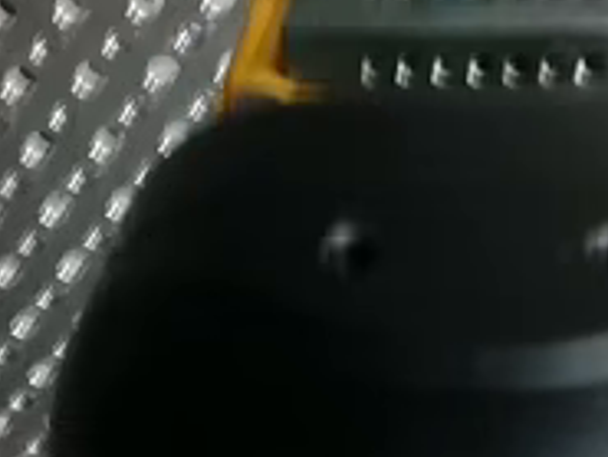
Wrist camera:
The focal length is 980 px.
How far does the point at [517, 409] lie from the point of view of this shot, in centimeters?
7 centimeters
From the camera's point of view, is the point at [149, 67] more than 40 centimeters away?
no
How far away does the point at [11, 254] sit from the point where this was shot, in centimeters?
30 centimeters
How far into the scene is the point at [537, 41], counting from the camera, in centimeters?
11 centimeters
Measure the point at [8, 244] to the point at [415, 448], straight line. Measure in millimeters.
253 millimeters
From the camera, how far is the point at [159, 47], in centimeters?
28 centimeters
